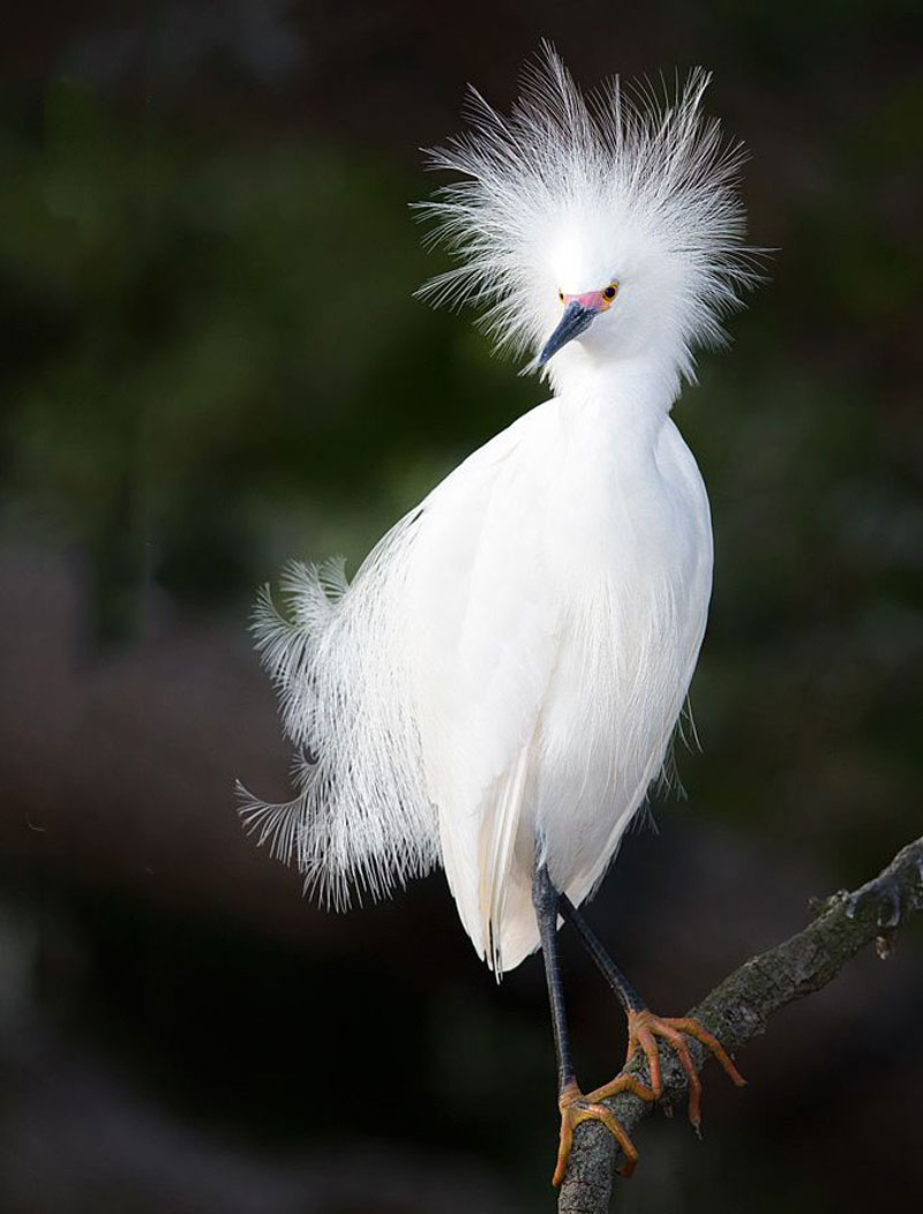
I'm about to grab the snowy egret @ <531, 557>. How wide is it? roughly 190 millimeters
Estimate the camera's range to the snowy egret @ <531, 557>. Depth: 1059 millimeters.
